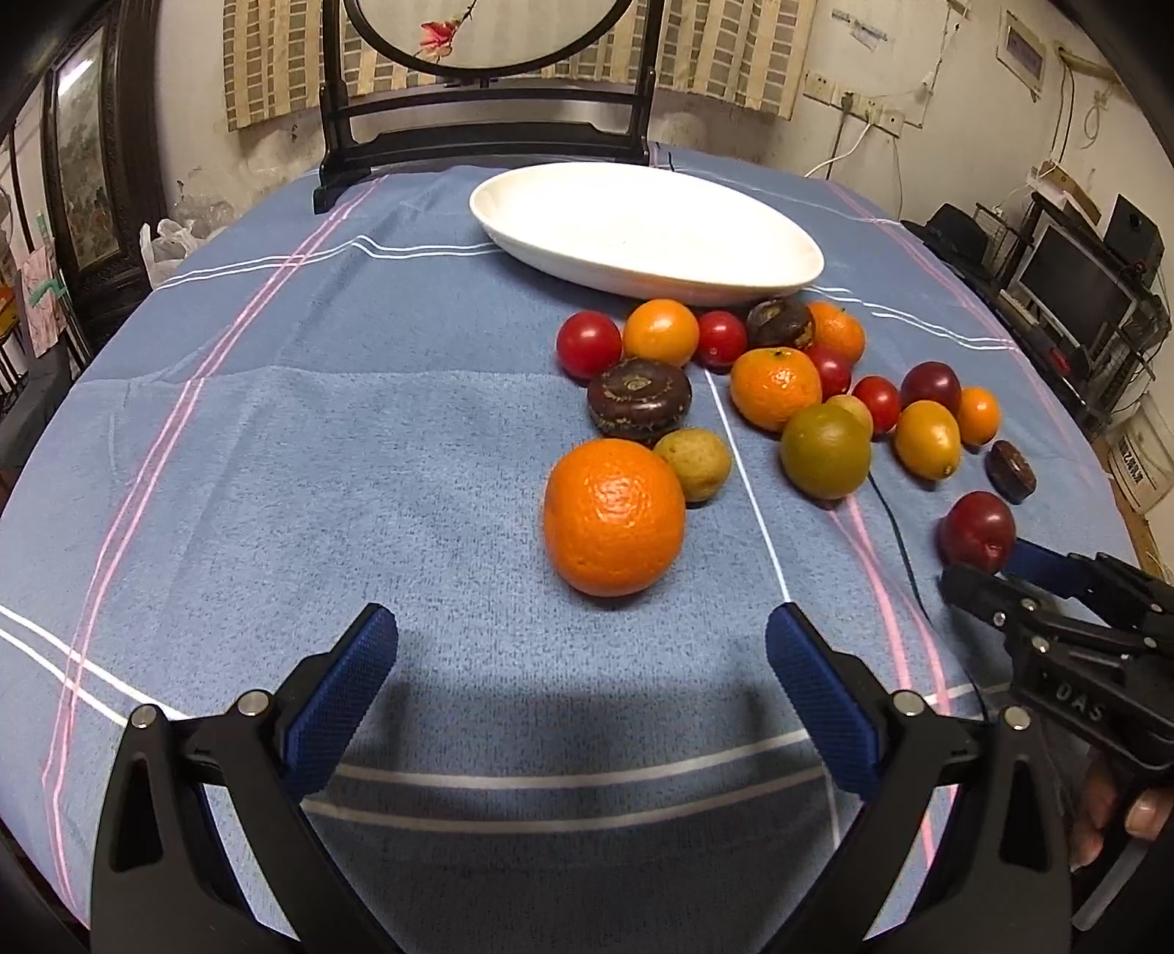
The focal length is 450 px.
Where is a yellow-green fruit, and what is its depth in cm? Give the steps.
Location: (695, 452)
Opposite edges: (678, 430), (717, 490)
Apparent size = √((717 - 678)² + (490 - 430)²) = 72 px
Physical size ≈ 2.5 cm
Distance from the camera = focal length · physical size / apparent size = 450 · 2.5 / 72 = 15.6 cm
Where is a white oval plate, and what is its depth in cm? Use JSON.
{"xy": [609, 227], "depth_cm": 30.8}
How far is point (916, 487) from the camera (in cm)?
18.1
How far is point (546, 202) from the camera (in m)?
0.32
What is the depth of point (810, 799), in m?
0.10
